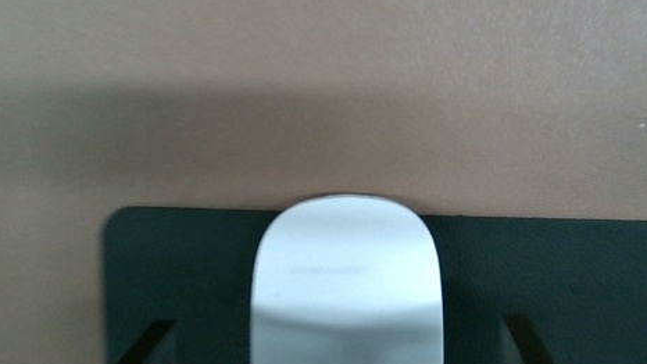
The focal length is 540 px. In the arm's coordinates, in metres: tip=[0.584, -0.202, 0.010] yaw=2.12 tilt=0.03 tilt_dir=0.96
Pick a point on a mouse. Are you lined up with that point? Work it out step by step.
Mouse: pixel (346, 320)
Where the gripper would land: (344, 327)
Error right in the image ≈ 0.001 m
Error up in the image ≈ 0.003 m
Image right, in the arm's axes = (cos(yaw), sin(yaw)) = (cos(2.12), sin(2.12)) = (-0.522, 0.853)
Image up, in the arm's axes = (-sin(yaw), cos(yaw)) = (-0.853, -0.522)
Move = error right × image right + error up × image up = 0.001 × (-0.522, 0.853) + 0.003 × (-0.853, -0.522) = (-0.003, -0.001) m
New position = tip + move = (0.584, -0.202) + (-0.003, -0.001) = (0.581, -0.203) m
Distance to move = √((-0.003)² + (-0.001)²) = 0.003 m
Lined up (within 0.02 m)? 0.003 < 0.02, so yes
